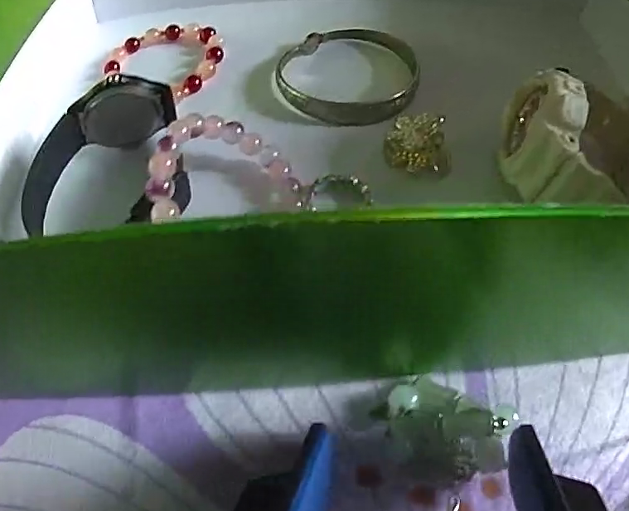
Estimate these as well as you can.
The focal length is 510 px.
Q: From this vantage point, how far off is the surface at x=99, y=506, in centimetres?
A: about 11.8 cm
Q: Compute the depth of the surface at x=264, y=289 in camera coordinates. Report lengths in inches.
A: about 3.5 in
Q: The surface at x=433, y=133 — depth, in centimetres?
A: about 16.9 cm
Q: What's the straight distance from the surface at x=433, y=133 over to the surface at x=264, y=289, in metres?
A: about 0.105 m
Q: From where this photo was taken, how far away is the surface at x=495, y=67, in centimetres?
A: about 21.2 cm
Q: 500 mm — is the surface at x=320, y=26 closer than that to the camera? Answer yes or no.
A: yes
